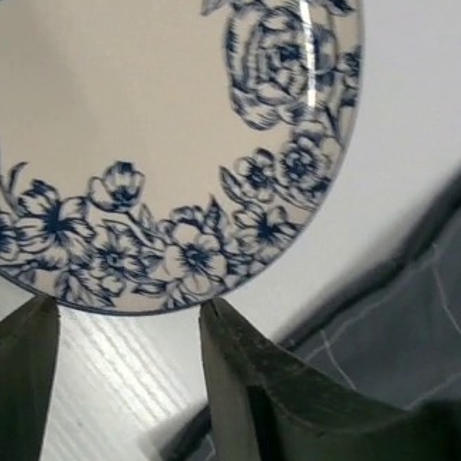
If a grasp were aimed at the exact centre of this view, on which side of the gripper would the plate located at [114, 81] be, right or left?
Answer:
Left.
For someone being photographed and looking back at this camera, is the plate located at [114, 81] on their right or left?
Answer:
Right.
